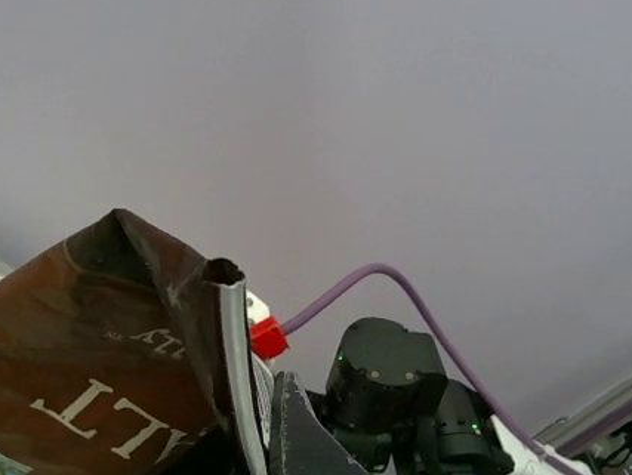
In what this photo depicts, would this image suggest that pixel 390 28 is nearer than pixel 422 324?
Yes

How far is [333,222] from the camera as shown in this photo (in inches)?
28.67

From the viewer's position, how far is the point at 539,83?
609 mm

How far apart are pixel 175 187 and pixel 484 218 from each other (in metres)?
0.39

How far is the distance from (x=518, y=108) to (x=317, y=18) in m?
0.23

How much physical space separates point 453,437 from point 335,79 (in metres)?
0.41

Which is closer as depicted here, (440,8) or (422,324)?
(440,8)

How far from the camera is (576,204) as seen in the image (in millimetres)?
655

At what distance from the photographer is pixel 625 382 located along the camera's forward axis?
0.72 m

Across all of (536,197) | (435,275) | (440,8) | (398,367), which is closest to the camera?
(398,367)

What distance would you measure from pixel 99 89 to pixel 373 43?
34.0 cm

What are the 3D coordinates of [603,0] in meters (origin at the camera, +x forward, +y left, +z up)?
(0.566, -0.274, 0.225)

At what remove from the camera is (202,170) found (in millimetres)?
736

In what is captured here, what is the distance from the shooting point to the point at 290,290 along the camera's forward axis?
784 mm

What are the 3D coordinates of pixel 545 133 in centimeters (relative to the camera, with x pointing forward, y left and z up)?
(62.9, -24.6, 11.0)

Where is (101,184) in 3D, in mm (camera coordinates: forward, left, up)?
(773, 287, 71)

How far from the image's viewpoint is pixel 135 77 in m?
0.70

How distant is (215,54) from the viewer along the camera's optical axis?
66.8 centimetres

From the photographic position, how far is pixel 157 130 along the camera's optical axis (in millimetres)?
725

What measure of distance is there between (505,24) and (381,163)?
0.19 meters

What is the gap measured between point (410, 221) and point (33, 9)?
514 mm

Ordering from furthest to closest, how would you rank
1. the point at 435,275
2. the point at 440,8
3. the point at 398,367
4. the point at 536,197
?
1. the point at 435,275
2. the point at 536,197
3. the point at 440,8
4. the point at 398,367

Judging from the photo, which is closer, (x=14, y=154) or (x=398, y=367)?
(x=398, y=367)
